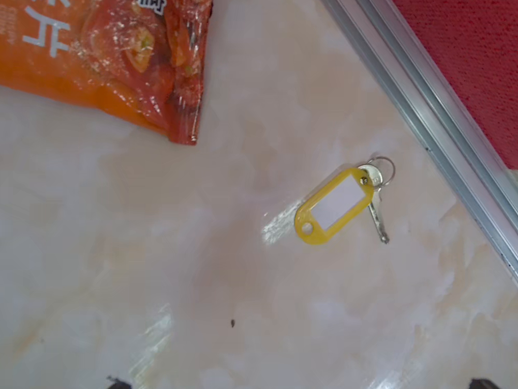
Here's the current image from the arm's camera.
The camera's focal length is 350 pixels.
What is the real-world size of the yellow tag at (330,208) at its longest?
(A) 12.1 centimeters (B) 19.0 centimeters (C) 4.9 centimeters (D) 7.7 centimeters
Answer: (C) 4.9 centimeters
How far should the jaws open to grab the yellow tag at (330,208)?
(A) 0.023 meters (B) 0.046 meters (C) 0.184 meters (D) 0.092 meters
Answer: (A) 0.023 meters
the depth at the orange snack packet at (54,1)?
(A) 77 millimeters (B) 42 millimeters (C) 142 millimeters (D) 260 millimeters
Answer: (C) 142 millimeters
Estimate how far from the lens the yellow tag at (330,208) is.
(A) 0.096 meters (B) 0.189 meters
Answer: (B) 0.189 meters
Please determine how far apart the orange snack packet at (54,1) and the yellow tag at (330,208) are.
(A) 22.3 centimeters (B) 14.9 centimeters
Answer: (B) 14.9 centimeters
